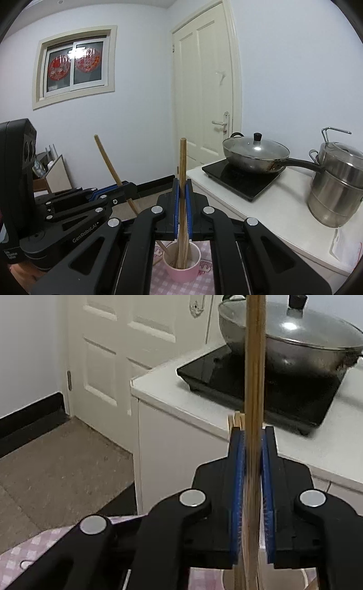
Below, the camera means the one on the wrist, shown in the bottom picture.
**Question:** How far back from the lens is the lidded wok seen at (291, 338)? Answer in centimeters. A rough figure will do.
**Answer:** 53 cm

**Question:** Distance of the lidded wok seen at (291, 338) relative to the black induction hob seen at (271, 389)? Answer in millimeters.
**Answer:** 102 mm

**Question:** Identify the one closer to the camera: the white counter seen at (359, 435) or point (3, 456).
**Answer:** the white counter seen at (359, 435)

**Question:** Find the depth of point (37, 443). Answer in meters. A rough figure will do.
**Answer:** 1.59 m

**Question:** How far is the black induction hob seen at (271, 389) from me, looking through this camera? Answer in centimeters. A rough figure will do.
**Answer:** 56 cm

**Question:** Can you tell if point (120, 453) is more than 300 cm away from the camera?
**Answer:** nope

